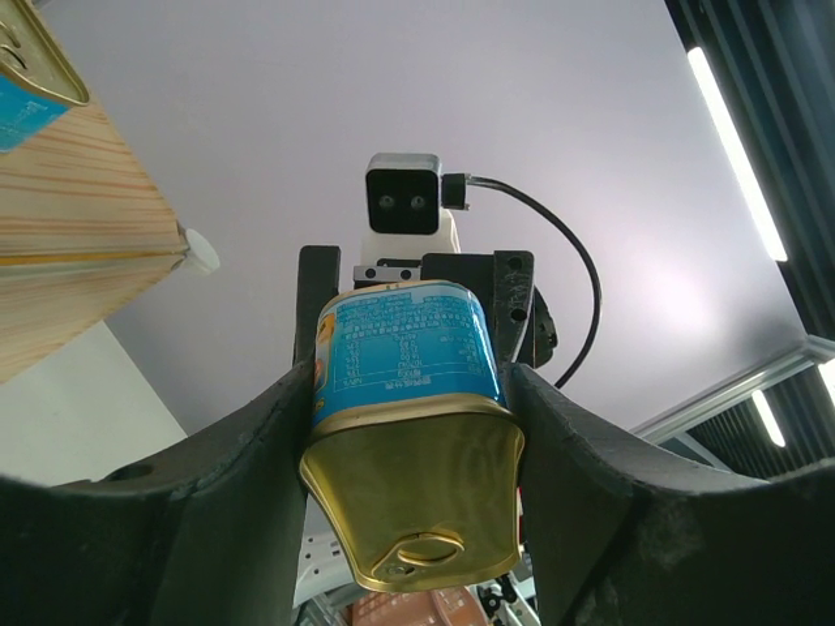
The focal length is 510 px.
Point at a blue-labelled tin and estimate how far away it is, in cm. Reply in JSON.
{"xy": [398, 342], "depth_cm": 12.8}
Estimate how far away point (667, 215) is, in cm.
78.5
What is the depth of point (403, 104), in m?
0.74
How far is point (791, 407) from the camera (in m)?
3.44
